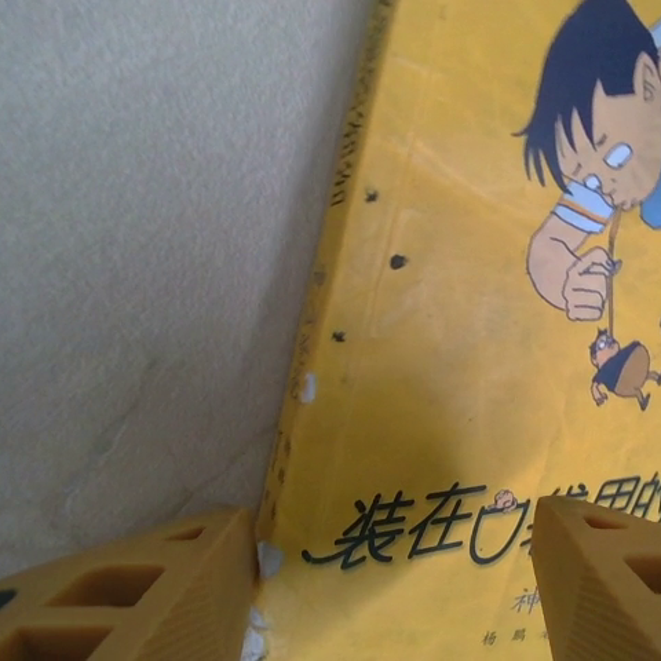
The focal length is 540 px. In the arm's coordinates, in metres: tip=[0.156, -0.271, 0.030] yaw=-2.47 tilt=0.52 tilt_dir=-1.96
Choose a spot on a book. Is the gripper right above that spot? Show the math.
Book: pixel (500, 344)
Spot straight below the gripper: (375, 508)
Offset right in the picture ≈ 0.025 m
Offset up in the picture ≈ 0.029 m
Picture right, in the arm's axes = (cos(yaw), sin(yaw)) = (cos(-2.47), sin(-2.47)) = (-0.783, -0.622)
Picture up, in the arm's axes = (-sin(yaw), cos(yaw)) = (0.622, -0.783)
Move = offset right × picture right + offset up × picture up = 0.025 × (-0.783, -0.622) + 0.029 × (0.622, -0.783) = (-0.002, -0.038) m
Target = tip + move = (0.156, -0.271) + (-0.002, -0.038) = (0.154, -0.309) m
Distance to move = √((-0.002)² + (-0.038)²) = 0.038 m
Lined up (within 0.02 m)? 0.038 ≥ 0.02, so no
